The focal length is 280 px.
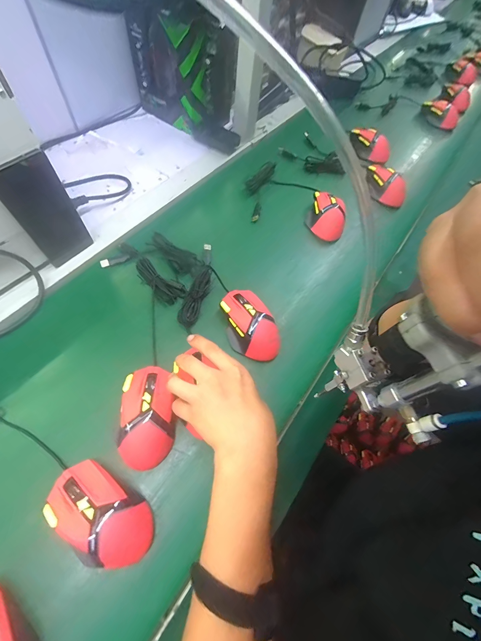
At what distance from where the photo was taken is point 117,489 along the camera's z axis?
30.4 cm

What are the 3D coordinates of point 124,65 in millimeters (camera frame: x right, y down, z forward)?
(-263, -580, 626)

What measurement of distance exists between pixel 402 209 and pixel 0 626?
35.96 inches

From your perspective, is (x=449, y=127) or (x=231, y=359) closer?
(x=231, y=359)

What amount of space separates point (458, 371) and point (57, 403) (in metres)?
0.503

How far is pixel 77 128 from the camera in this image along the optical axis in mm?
635

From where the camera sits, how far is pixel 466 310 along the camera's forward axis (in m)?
0.120

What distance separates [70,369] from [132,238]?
242 millimetres

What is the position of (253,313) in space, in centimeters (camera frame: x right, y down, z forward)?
(2.0, -1.0, 40.6)

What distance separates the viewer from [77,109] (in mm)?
615

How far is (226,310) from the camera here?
413mm

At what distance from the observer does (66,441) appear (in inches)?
16.64

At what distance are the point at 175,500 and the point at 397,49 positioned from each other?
7.895ft

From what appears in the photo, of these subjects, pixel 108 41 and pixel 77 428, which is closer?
pixel 77 428

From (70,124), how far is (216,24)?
0.372 metres

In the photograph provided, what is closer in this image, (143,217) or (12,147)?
(12,147)

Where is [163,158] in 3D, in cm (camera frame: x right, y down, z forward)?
(-17.3, -36.3, 61.9)

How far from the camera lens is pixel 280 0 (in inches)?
28.99

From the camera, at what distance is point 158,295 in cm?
44.1

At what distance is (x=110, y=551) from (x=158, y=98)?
869 mm

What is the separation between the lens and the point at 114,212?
0.530m

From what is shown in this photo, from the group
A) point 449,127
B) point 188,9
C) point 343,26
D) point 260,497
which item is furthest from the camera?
point 449,127

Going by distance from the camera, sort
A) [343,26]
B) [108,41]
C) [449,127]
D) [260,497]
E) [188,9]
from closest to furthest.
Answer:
[260,497] < [188,9] < [108,41] < [343,26] < [449,127]
